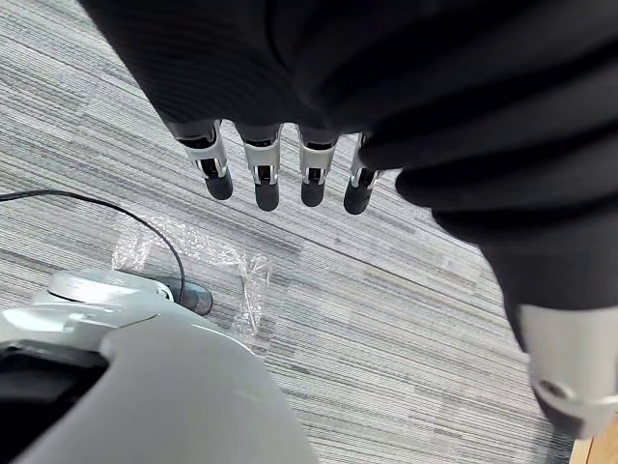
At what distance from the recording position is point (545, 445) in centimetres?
86.5

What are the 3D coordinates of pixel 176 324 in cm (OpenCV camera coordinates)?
(-8.9, 5.3, 18.5)

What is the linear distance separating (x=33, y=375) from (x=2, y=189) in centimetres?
57.3

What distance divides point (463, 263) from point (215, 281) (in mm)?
624

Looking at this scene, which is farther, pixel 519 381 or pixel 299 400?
pixel 519 381

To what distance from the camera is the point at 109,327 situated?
0.17 metres

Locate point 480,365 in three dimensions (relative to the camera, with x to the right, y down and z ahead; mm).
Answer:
(445, 341, 793)

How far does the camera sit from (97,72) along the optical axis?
1.719 ft

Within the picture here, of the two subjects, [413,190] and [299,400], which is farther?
[299,400]

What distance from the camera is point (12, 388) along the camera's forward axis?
108 millimetres

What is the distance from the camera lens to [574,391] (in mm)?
68

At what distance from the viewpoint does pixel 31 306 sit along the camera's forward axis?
0.614 feet

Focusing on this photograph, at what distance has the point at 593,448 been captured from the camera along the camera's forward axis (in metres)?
0.72

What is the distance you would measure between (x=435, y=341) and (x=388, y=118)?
79.8cm

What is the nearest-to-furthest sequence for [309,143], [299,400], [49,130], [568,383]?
[568,383]
[309,143]
[49,130]
[299,400]

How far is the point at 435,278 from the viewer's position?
2.445ft

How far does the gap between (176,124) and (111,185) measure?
0.54 meters

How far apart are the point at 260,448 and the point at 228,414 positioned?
0.02 meters

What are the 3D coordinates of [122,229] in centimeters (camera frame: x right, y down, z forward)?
(-34.5, -1.9, 51.8)

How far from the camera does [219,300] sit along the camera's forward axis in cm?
58.5

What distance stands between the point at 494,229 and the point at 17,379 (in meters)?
0.17

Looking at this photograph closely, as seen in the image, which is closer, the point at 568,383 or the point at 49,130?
the point at 568,383

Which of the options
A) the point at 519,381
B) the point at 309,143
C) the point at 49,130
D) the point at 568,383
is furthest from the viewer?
the point at 519,381
